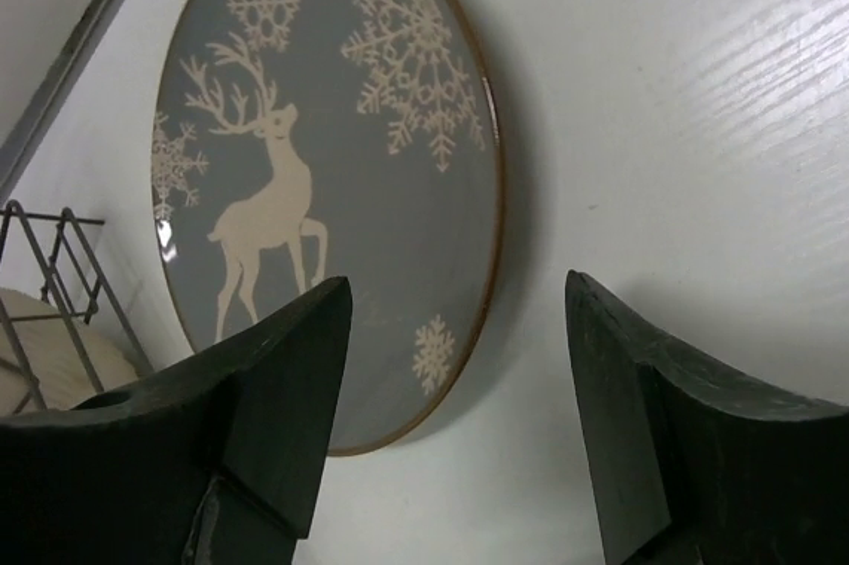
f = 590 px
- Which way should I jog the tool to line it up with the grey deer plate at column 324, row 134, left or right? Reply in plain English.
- It's left for the grey deer plate.
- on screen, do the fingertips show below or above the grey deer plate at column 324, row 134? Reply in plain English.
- The fingertips appear below the grey deer plate at column 324, row 134 in the photo.
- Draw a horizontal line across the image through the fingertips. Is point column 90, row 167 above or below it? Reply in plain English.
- Point column 90, row 167 appears above the fingertips in the image.
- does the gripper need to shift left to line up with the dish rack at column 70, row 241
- yes
